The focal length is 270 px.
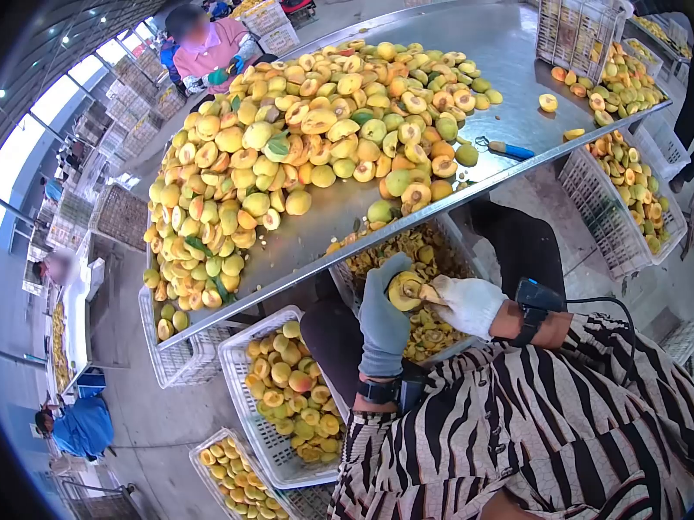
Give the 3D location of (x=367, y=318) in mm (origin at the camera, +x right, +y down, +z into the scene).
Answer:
(28, 84, 376)

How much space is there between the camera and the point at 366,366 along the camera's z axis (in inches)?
14.48

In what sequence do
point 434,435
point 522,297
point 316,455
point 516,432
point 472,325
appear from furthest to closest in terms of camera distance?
point 316,455 → point 472,325 → point 522,297 → point 434,435 → point 516,432

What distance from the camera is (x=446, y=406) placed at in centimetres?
30.7

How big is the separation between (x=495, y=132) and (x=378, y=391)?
0.651 meters

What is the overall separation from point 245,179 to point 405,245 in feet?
1.667

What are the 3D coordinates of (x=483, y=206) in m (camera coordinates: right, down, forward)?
(0.428, -0.172, 0.754)

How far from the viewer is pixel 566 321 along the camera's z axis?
0.269m

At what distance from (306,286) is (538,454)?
3.082 feet

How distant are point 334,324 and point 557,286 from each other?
0.447 metres

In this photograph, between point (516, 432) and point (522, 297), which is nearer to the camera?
point (516, 432)

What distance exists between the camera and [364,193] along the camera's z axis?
625 millimetres

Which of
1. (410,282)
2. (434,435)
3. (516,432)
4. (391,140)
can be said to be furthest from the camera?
(391,140)

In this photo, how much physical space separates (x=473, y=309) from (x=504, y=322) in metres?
0.051

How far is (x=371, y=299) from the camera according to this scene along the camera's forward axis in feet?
1.240

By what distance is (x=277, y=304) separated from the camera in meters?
0.983

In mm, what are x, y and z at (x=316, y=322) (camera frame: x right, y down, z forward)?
(-62, 124, 525)

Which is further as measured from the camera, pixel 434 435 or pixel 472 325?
pixel 472 325

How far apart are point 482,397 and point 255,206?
60.5 centimetres

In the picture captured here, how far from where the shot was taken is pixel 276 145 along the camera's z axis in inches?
20.59

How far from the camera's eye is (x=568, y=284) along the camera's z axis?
707 mm

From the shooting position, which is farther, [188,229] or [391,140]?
[188,229]

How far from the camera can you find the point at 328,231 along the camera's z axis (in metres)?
0.624
